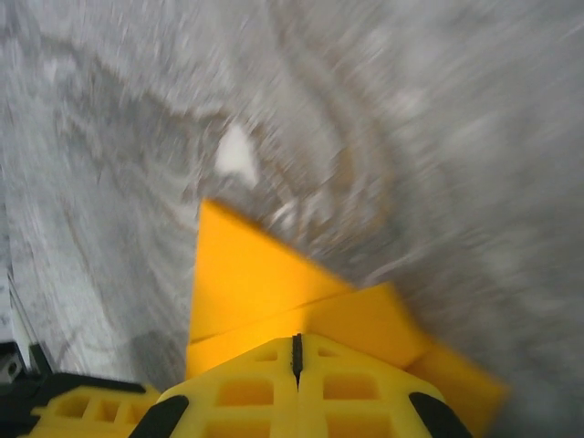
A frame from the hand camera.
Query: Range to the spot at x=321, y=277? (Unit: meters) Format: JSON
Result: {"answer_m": 0.089}
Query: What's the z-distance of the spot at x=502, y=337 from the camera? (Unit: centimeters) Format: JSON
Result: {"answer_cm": 6.2}
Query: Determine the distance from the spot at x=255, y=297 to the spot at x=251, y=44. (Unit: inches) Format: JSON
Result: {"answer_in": 2.9}
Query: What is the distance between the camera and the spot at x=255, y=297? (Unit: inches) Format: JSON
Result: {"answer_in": 4.3}
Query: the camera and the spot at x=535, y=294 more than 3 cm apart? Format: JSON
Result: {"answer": true}
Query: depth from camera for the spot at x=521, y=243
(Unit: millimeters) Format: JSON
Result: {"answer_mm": 58}
